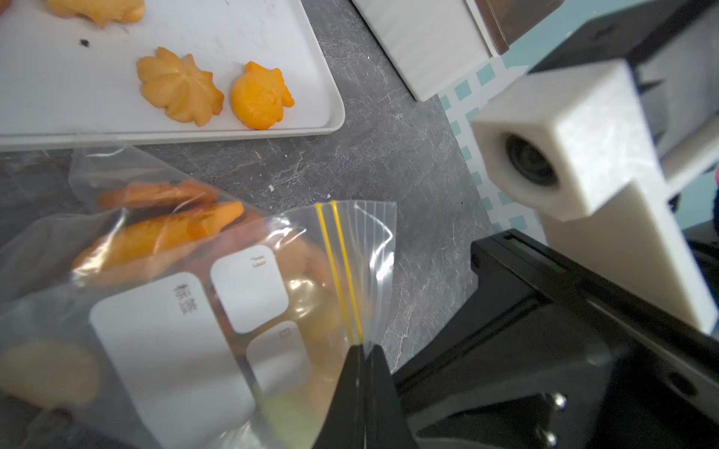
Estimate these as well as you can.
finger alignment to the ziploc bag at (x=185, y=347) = left: 6.0 centimetres, then up: 1.4 centimetres
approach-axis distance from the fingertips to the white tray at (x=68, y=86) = 6.8 centimetres
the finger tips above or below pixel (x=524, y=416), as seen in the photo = above
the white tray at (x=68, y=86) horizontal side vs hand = left
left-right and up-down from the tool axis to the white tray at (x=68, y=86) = left: 13.7 centimetres, then up: 8.6 centimetres
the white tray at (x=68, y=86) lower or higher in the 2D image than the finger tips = higher
